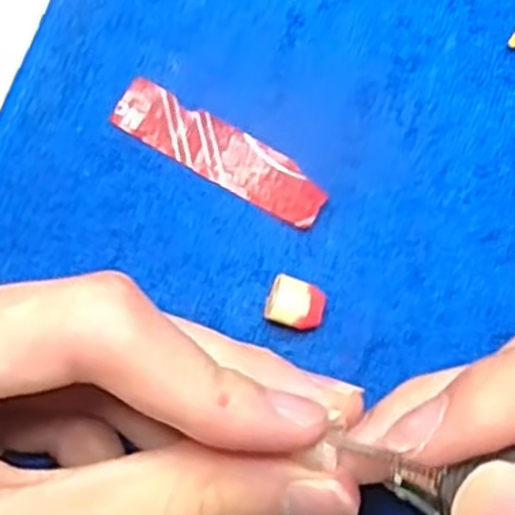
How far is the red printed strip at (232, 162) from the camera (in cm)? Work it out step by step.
Opposite edges: (119, 98), (321, 209)
Physical span ~ 5.8 cm
Span in the image = sqrt((321 - 119)**2 + (209 - 98)**2) = 230 px
Focal length ~ 870 px
Distance from the camera = focal length * physical span / span in the image = 870 * 5.8 / 230 = 21.9 cm
